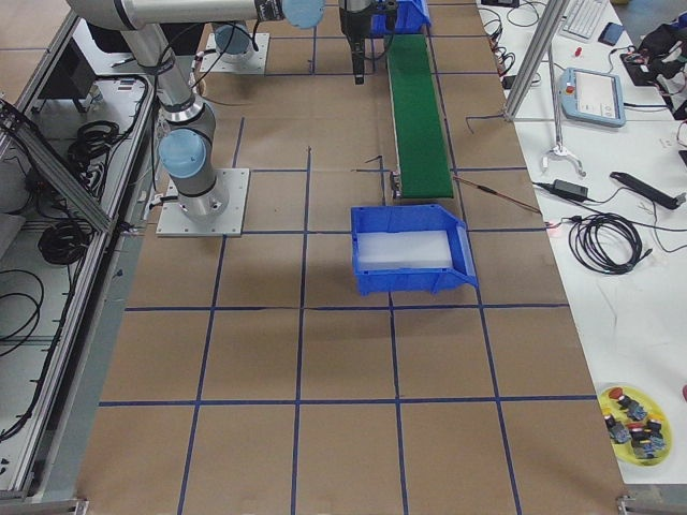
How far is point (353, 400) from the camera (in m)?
0.947
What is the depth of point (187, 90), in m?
1.031
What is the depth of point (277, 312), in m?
1.057
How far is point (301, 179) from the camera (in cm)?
127.9
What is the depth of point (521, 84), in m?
1.277
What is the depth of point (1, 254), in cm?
187.1
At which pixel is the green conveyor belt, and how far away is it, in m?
(422, 155), 1.236 m
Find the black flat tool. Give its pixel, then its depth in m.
(657, 195), 1.307 m
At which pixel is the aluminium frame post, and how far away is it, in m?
(547, 25), 1.109 m
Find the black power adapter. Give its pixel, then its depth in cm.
(576, 191), 131.7 cm
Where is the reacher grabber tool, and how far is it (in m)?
(558, 149), 1.420 m
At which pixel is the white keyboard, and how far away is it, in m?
(582, 23), 1.770 m
